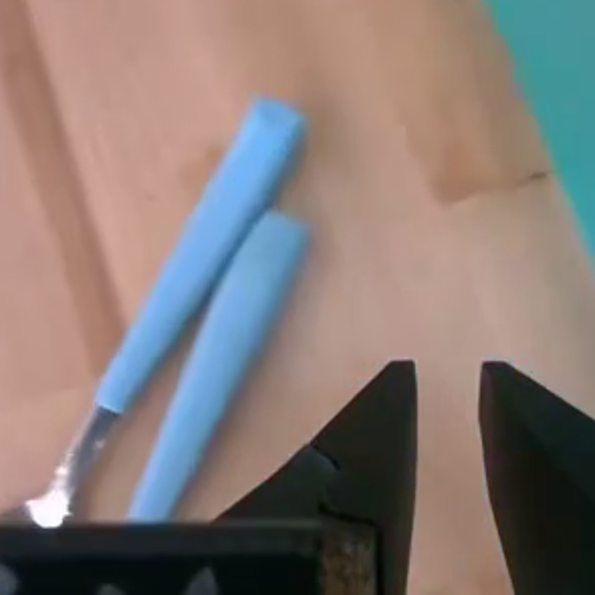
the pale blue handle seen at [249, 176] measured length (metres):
0.09
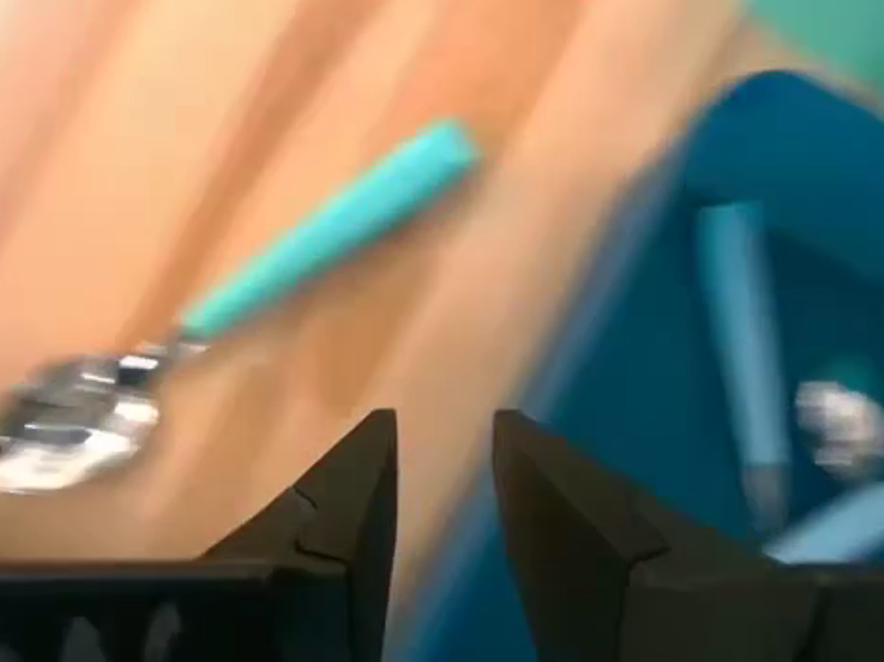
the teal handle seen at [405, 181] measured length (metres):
0.12
